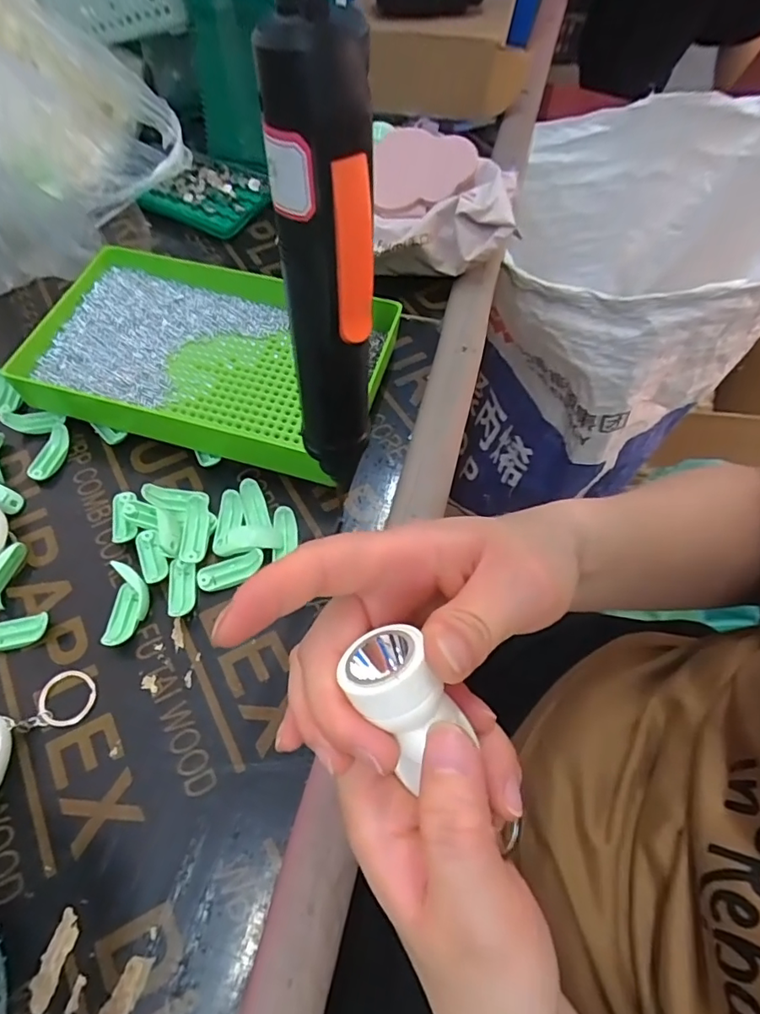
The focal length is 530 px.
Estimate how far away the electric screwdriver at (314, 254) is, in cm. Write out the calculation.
Edges: (308, 18), (336, 482)
Physical span across the view ≈ 18.9 cm
Apparent span = sqrt((336 - 308)^2 + (482 - 18)^2) = 465 px
Distance = focal length * physical span / apparent span = 530 * 18.9 / 465 = 21.5 cm
